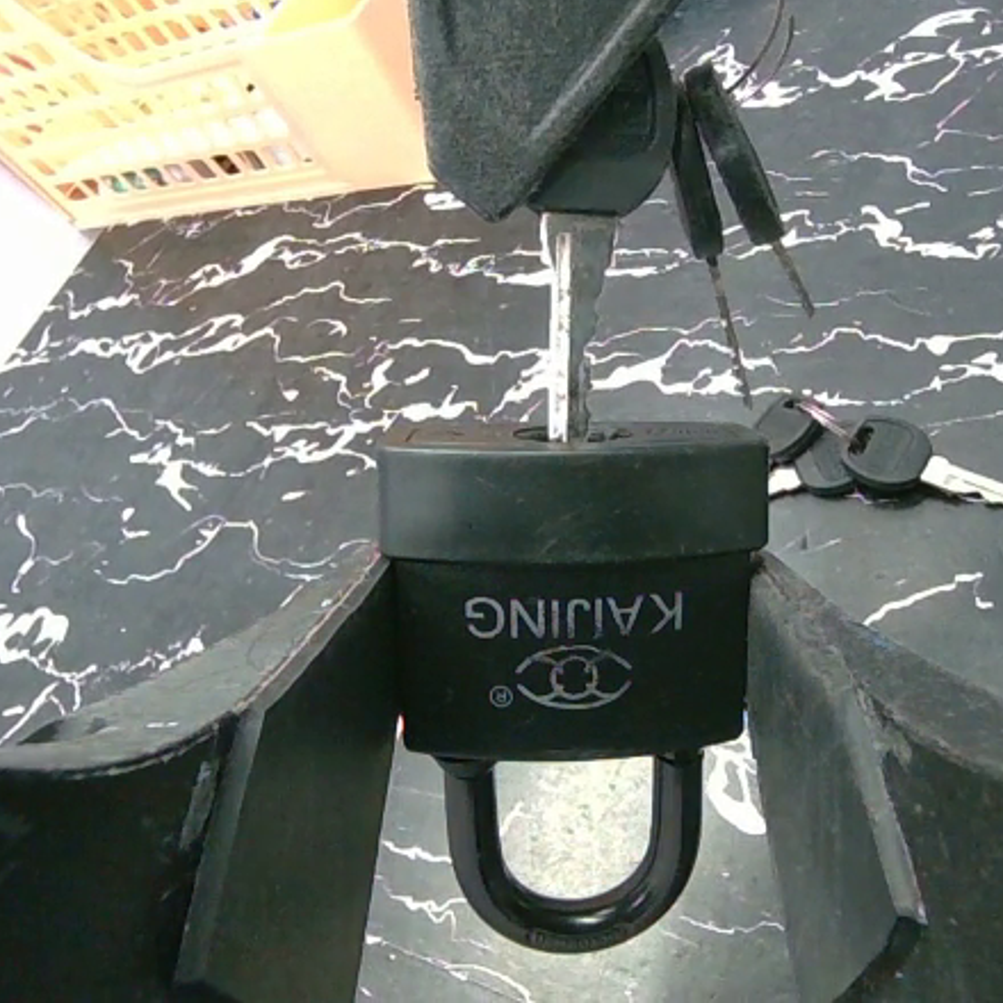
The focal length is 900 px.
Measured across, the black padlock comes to 5.0 cm.
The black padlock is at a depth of 12.5 cm.
